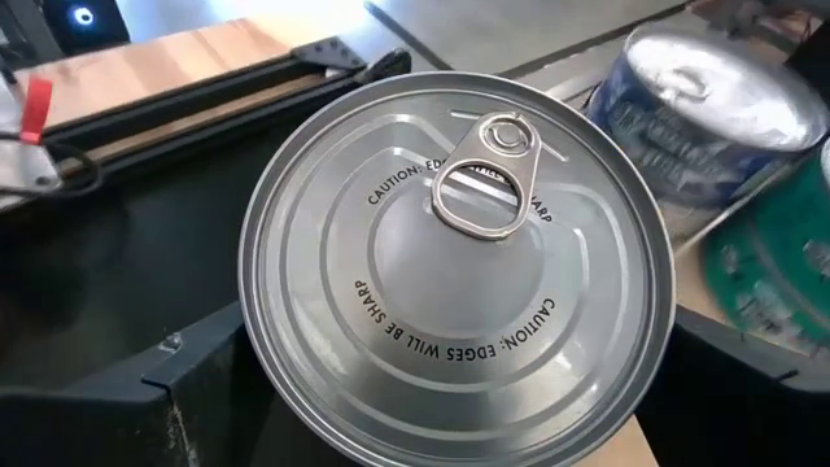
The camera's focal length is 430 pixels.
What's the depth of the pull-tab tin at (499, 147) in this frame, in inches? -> 3.7 inches
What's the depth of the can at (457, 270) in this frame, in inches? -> 3.3 inches
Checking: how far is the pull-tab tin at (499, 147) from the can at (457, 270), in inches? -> 1.2 inches
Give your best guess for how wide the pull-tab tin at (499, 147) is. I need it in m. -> 0.019 metres
